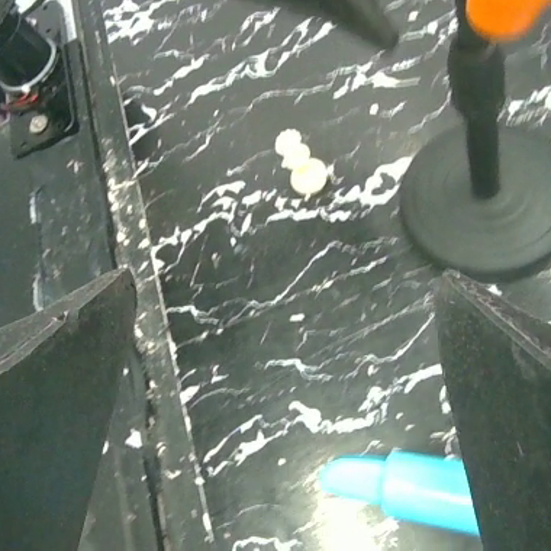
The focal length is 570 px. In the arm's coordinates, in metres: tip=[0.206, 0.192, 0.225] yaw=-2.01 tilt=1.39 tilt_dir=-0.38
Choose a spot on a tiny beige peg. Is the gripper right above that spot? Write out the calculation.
Tiny beige peg: pixel (302, 163)
Where the gripper would land: (397, 417)
Gap right in the picture ≈ -0.044 m
Gap up in the picture ≈ 0.157 m
Picture right, in the arm's axes = (cos(yaw), sin(yaw)) = (cos(-2.01), sin(-2.01)) = (-0.425, -0.905)
Picture up, in the arm's axes = (-sin(yaw), cos(yaw)) = (0.905, -0.425)
Move = gap right × picture right + gap up × picture up = -0.044 × (-0.425, -0.905) + 0.157 × (0.905, -0.425) = (0.161, -0.027) m
Target = tip + move = (0.206, 0.192) + (0.161, -0.027) = (0.367, 0.165) m
Length of the move = √(0.161² + (-0.027)²) = 0.163 m
Lined up (within 0.02 m)? 0.163 ≥ 0.02, so no
